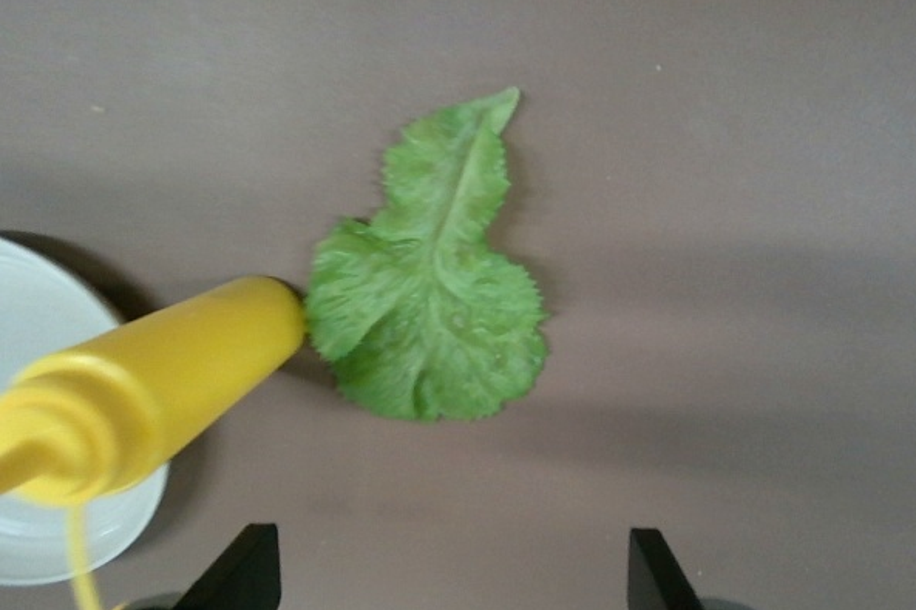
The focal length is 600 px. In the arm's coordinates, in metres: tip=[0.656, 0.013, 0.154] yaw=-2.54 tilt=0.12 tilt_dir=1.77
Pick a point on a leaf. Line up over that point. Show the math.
Leaf: at (424, 317)
Going straight down, the gripper lands at: (487, 376)
Error right in the image: about -0.030 m
Error up in the image: about 0.032 m
Image right, in the arm's axes = (cos(yaw), sin(yaw)) = (cos(-2.54), sin(-2.54)) = (-0.824, -0.566)
Image up, in the arm's axes = (-sin(yaw), cos(yaw)) = (0.566, -0.824)
Move = error right * image right + error up * image up = -0.030 * (-0.824, -0.566) + 0.032 * (0.566, -0.824) = (0.043, -0.009) m
Goal = tip + move = (0.656, 0.013) + (0.043, -0.009) = (0.699, 0.004) m
Length of the move = sqrt(0.043^2 + (-0.009)^2) = 0.044 m
Lined up to begin with (within 0.02 m)? 0.044 >= 0.02, so no
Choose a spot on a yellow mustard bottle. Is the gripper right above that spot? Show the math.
Yellow mustard bottle: at (98, 413)
Going straight down, the gripper lands at: (487, 376)
Error right in the image: about -0.101 m
Error up in the image: about 0.035 m (measured in the arm's xy plane; from this camera angle, the point appears below the landing spot)
Image right, in the arm's axes = (cos(yaw), sin(yaw)) = (cos(-2.54), sin(-2.54)) = (-0.824, -0.566)
Image up, in the arm's axes = (-sin(yaw), cos(yaw)) = (0.566, -0.824)
Move = error right * image right + error up * image up = -0.101 * (-0.824, -0.566) + 0.035 * (0.566, -0.824) = (0.103, 0.028) m
Goal = tip + move = (0.656, 0.013) + (0.103, 0.028) = (0.759, 0.041) m
Length of the move = sqrt(0.103^2 + 0.028^2) = 0.107 m
Lined up (within 0.02 m)? 0.107 >= 0.02, so no
